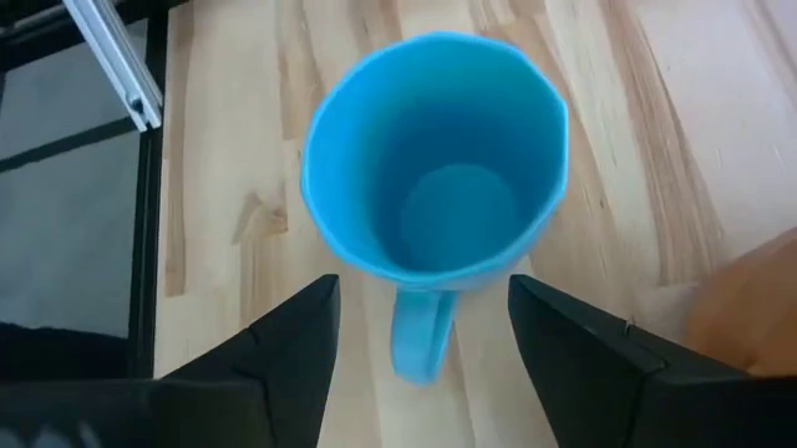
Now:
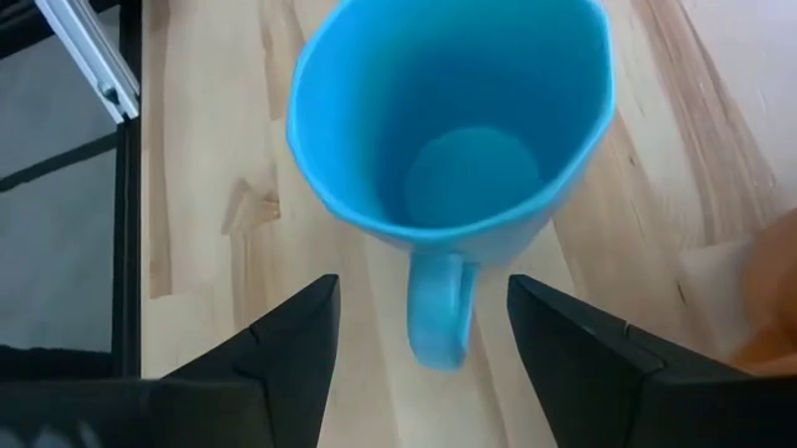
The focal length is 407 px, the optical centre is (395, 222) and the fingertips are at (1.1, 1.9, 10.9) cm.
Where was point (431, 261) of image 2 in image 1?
[414, 298]
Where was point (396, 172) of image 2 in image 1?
[394, 203]
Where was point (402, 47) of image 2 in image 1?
[406, 106]
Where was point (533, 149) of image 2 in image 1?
[512, 188]
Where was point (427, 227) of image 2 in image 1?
[414, 269]
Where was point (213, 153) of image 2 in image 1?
[228, 168]
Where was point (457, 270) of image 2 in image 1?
[434, 305]
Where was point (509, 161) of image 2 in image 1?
[493, 199]
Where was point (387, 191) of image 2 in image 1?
[383, 226]
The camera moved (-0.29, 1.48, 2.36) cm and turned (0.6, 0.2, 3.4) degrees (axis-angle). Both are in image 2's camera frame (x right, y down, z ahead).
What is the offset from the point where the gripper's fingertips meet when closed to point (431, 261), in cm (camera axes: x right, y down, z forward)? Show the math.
In image 1: (414, 298)
Lens distortion: small
Without the rotation = (414, 298) rotated by (-0.6, -0.2, -3.4) degrees = (417, 301)
Disparity in y = 301 − 261 = 40 px
Pixels from centre = 301 − 222 = 79 px
Depth = (focal length × move down − pixels from centre × move ahead) ÷ disparity = (407 × 1.48 − 79 × 2.36) ÷ 40 = (602.36 − 186.44) ÷ 40 = 415.92 ÷ 40 = 10.4 cm
Right of the camera = (x − centre x) × depth ÷ focal length = (431 − 395) × 10.4 ÷ 407 = 0.9 cm
Down from the camera = (y − centre y) × depth ÷ focal length = (261 − 222) × 10.4 ÷ 407 = 1.0 cm
Offset = (right, down, depth) − fingertips = (0.9, 1.0, 10.4) − (1.1, 1.9, 10.9) = (-0.2, -0.9, -0.5) cm
Would the fingertips close on that exact spot? yes
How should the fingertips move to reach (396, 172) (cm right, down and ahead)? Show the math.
In image 1: (394, 203)
Lens distortion: small
Without the rotation = (394, 203) rotated by (-0.6, -0.2, -3.4) degrees = (392, 207)
Disparity in y = 207 − 172 = 35 px
Pixels from centre = 207 − 222 = -15 px
Depth = (focal length × move down − pixels from centre × move ahead) ÷ disparity = (407 × 1.48 − (-15) × 2.36) ÷ 35 = (602.36 − (-35.4)) ÷ 35 = 637.76 ÷ 35 = 18.2 cm
Right of the camera = (x − centre x) × depth ÷ focal length = (396 − 395) × 18.2 ÷ 407 = 0.0 cm
Down from the camera = (y − centre y) × depth ÷ focal length = (172 − 222) × 18.2 ÷ 407 = -2.2 cm
Offset = (right, down, depth) − fingertips = (0.0, -2.2, 18.2) − (1.1, 1.9, 10.9) = (-1.1, -4.1, 7.3) cm
Would the fingertips close on that exact spot? no
